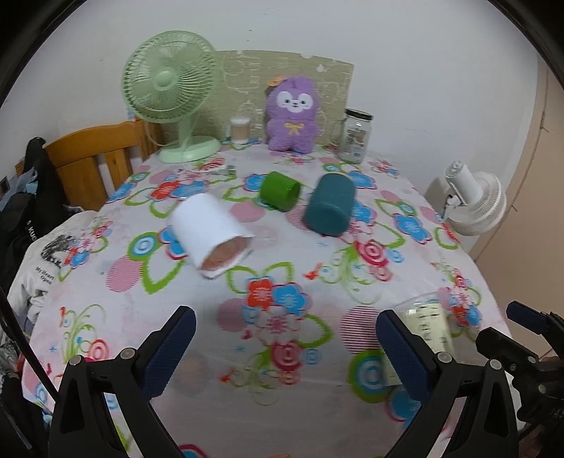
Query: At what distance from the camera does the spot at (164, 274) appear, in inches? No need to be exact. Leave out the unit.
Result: 9
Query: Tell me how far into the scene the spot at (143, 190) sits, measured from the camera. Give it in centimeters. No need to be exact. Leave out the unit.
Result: 36
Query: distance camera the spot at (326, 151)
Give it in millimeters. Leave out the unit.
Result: 576
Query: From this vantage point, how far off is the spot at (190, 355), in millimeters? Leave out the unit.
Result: 167
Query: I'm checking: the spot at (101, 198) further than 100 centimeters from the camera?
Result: no
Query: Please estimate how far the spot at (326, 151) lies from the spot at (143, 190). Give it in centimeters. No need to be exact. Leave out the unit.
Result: 49
